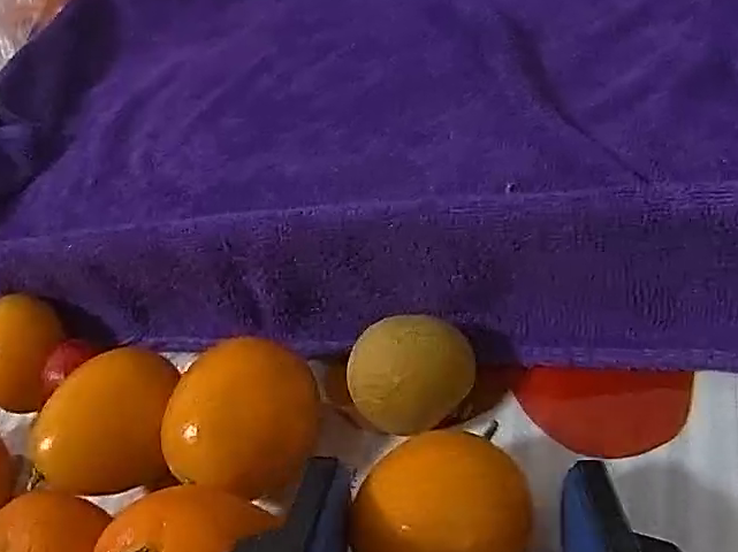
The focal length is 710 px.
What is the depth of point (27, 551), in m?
0.117
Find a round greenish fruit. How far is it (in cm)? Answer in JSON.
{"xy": [409, 376], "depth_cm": 13.7}
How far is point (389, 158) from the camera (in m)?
0.200
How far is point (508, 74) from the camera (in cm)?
20.6
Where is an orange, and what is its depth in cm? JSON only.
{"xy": [439, 522], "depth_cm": 10.1}
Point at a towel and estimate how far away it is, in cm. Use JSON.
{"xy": [473, 136], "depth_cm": 19.5}
